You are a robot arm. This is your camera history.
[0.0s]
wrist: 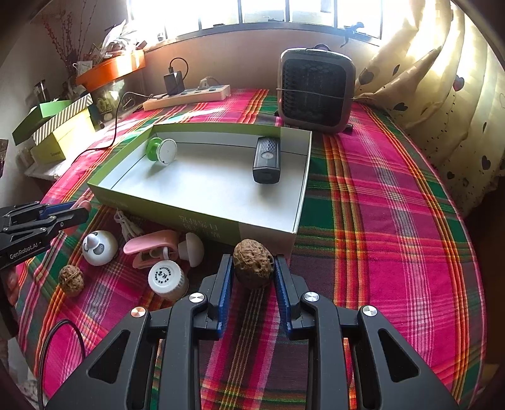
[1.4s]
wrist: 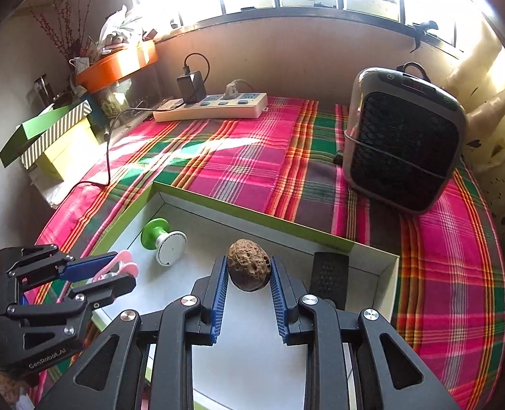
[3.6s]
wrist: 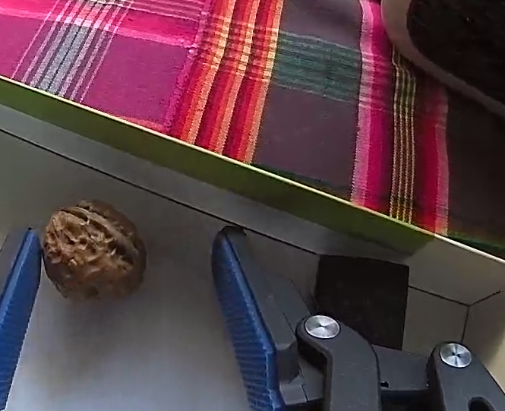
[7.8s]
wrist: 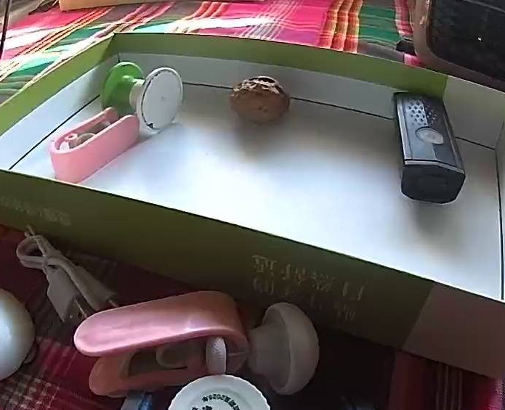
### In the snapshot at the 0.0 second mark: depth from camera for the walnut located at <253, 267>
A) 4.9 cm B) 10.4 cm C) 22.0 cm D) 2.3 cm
B

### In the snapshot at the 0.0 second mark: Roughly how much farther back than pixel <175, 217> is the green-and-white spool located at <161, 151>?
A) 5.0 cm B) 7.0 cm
B

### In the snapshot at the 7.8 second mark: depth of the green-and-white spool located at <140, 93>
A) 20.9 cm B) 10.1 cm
A

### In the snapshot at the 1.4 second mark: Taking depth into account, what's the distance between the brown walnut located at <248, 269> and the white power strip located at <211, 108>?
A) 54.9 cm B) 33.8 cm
B

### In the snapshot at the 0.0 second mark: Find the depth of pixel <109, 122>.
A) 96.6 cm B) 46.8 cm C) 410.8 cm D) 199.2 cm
B

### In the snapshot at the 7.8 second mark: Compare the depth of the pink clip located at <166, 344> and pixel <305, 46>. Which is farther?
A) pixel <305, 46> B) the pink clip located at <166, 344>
A

